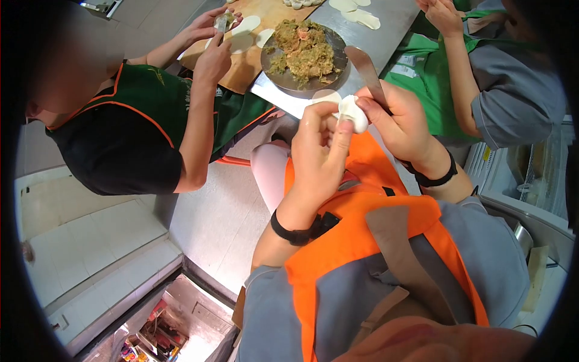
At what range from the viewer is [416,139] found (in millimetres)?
168

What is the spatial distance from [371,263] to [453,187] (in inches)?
7.40

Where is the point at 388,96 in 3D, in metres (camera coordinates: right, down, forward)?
(0.094, -0.093, 0.156)

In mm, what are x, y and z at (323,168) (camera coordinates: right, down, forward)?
(30, -22, 208)

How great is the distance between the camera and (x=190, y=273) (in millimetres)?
1383

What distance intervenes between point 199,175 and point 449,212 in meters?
0.48

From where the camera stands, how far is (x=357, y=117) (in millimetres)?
186

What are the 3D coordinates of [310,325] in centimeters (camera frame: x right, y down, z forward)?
(1.4, 15.0, 16.0)

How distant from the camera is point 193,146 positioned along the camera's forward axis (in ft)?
1.16

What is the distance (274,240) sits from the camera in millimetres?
306

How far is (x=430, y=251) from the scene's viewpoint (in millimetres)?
181

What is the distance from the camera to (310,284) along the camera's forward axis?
0.675ft

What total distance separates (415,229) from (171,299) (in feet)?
8.32

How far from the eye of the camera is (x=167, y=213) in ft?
4.12

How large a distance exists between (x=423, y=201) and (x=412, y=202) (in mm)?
18

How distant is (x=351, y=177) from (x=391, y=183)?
0.12 meters

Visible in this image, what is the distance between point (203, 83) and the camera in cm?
32.2
